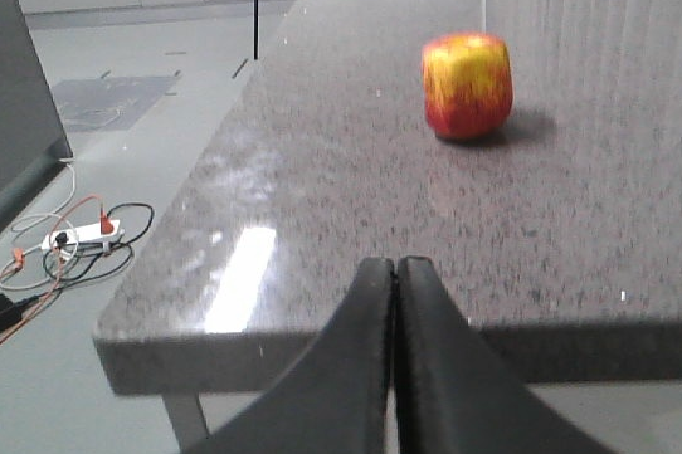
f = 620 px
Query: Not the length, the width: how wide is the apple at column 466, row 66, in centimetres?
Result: Approx. 5.8 centimetres
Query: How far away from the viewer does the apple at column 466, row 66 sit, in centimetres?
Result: Approx. 40.5 centimetres
